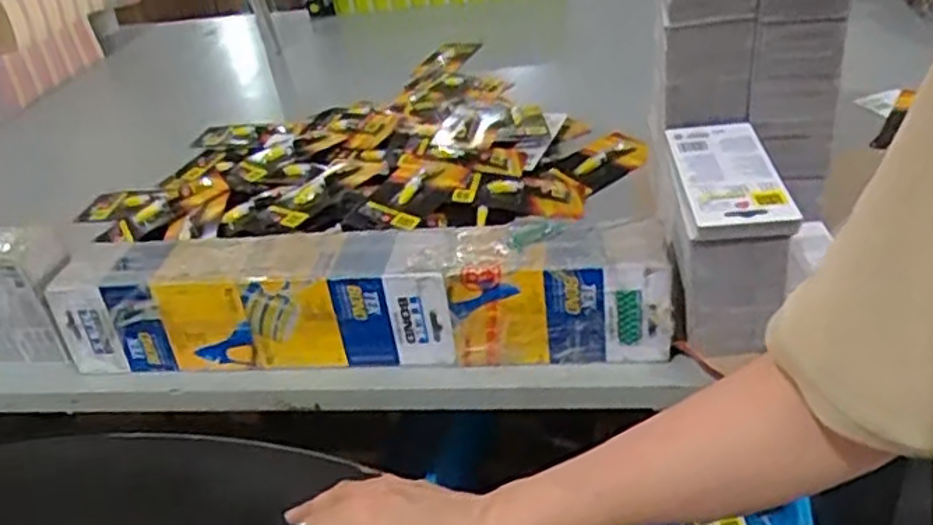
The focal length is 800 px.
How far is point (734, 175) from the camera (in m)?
0.62
